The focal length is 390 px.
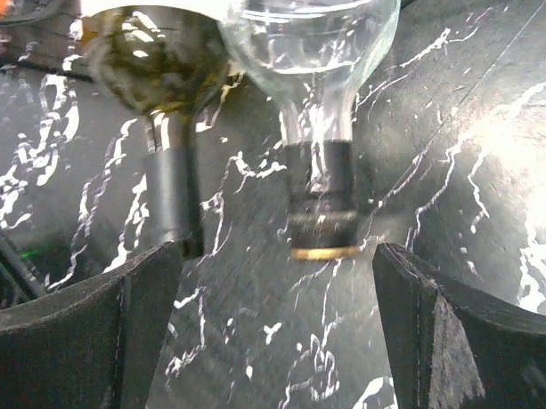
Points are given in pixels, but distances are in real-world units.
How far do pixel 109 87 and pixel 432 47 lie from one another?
0.528 ft

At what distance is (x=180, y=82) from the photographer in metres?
0.20

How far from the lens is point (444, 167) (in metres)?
0.19

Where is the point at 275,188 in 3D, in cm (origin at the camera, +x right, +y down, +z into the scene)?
(0.2, -0.9, 23.5)

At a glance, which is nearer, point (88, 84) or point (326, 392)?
point (326, 392)

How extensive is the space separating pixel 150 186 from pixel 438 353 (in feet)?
0.52

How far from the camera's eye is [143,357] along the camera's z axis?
0.383 feet

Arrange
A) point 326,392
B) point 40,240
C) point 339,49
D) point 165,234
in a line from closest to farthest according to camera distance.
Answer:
1. point 339,49
2. point 165,234
3. point 326,392
4. point 40,240

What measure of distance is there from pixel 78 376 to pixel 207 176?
0.600 feet

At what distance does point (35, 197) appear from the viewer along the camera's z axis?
13.54 inches

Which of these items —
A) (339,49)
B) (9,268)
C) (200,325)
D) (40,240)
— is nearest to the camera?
(339,49)

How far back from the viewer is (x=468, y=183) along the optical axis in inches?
7.26

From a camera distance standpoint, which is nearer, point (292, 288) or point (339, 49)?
point (339, 49)

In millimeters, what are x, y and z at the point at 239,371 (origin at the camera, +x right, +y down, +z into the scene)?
(-22, 111, 258)

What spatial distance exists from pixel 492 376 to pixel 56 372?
79 millimetres

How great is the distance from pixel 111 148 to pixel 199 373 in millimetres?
177

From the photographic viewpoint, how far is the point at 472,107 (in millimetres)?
181

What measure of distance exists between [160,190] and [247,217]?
6.4 cm

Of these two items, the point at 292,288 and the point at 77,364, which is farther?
the point at 292,288

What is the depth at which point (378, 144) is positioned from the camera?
204mm

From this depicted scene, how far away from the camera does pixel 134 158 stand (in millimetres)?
286

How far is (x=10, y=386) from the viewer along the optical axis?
6.4 centimetres

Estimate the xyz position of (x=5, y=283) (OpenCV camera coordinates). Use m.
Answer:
(-0.240, 0.071, 0.361)
